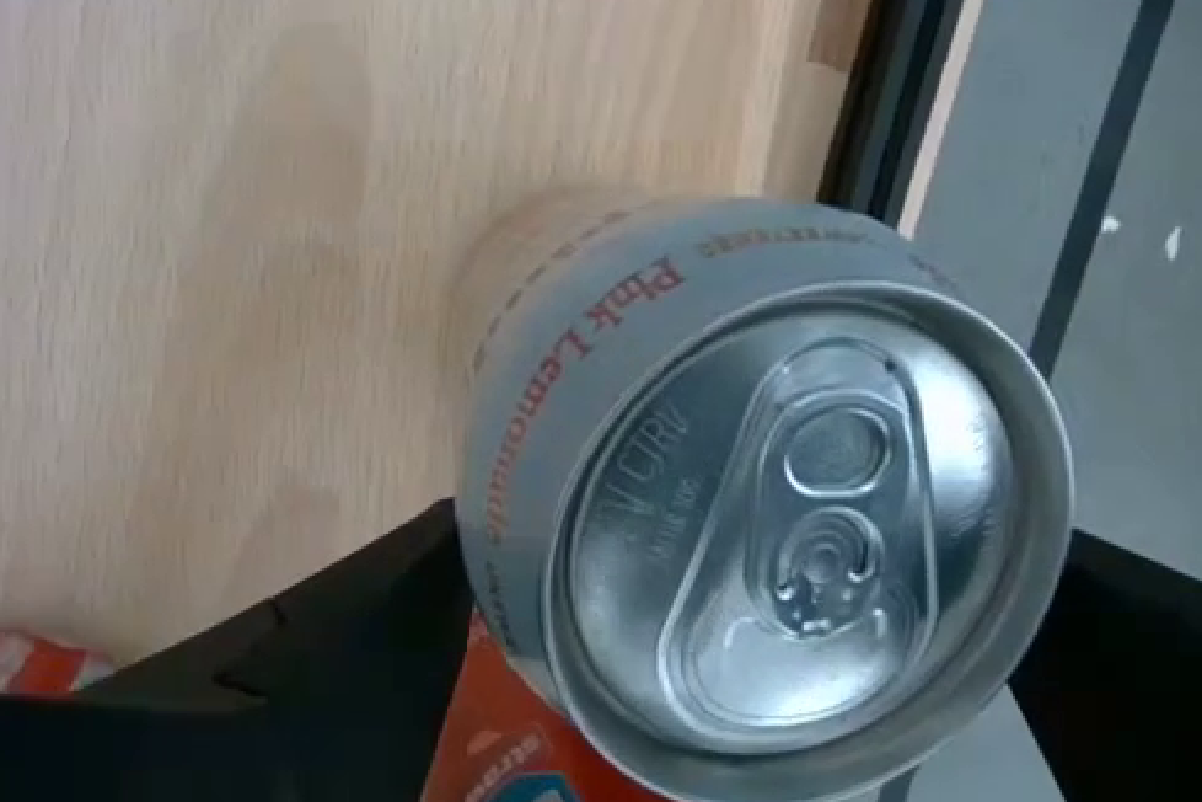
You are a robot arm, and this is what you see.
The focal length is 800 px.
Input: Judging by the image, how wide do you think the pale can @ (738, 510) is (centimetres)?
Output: Around 6.8 centimetres, I'd say.
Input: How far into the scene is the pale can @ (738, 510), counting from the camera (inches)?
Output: The pale can @ (738, 510) sits about 3.0 inches away.
